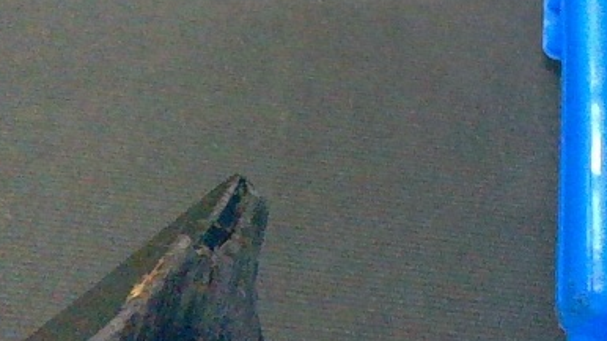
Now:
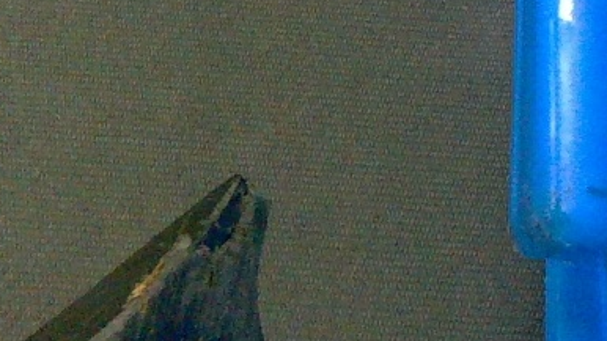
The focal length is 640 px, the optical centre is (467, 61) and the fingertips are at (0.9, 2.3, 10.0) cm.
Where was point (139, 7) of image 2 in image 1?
[238, 138]
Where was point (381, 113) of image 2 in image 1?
[433, 238]
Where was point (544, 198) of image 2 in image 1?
[583, 283]
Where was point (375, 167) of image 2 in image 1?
[425, 284]
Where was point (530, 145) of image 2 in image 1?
[573, 249]
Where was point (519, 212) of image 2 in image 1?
[565, 295]
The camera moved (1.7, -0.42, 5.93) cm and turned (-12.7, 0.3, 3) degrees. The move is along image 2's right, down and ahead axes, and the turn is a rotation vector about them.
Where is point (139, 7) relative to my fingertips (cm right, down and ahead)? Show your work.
In image 1: (238, 138)
Lens distortion: small
With the camera's turn undone = (238, 138) rotated by (12.7, -0.3, -3) degrees = (236, 8)
Disparity in x = 236 - 139 = 97 px
Pixels from centre = 236 - 467 = -231 px
Depth = (focal length * move right - pixels from centre * move ahead) / disparity = (640 * 1.7 - (-231) * 5.93) / 97 = (1088 - (-1369.83)) / 97 = 2457.83 / 97 = 25.3 cm
Right of the camera = (x - centre x) * depth / focal length = (139 - 467) * 25.3 / 640 = -13.0 cm
Down from the camera = (y - centre y) * depth / focal length = (7 - 61) * 25.3 / 640 = -2.1 cm
Offset = (right, down, depth) - fingertips = (-13.0, -2.1, 25.3) - (0.9, 2.3, 10.0) = (-13.9, -4.4, 15.3) cm
Between the fingers? no
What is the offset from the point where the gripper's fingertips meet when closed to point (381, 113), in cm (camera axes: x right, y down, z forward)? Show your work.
In image 1: (433, 238)
Lens distortion: small
With the camera's turn undone = (433, 238) rotated by (12.7, -0.3, -3) degrees = (436, 93)
Disparity in x = 436 - 381 = 55 px
Pixels from centre = 436 - 467 = -31 px
Depth = (focal length * move right - pixels from centre * move ahead) / disparity = (640 * 1.7 - (-31) * 5.93) / 55 = (1088 - (-183.83)) / 55 = 1271.83 / 55 = 23.1 cm
Right of the camera = (x - centre x) * depth / focal length = (381 - 467) * 23.1 / 640 = -3.1 cm
Down from the camera = (y - centre y) * depth / focal length = (113 - 61) * 23.1 / 640 = 1.9 cm
Offset = (right, down, depth) - fingertips = (-3.1, 1.9, 23.1) - (0.9, 2.3, 10.0) = (-4.0, -0.4, 13.1) cm
Between the fingers? no
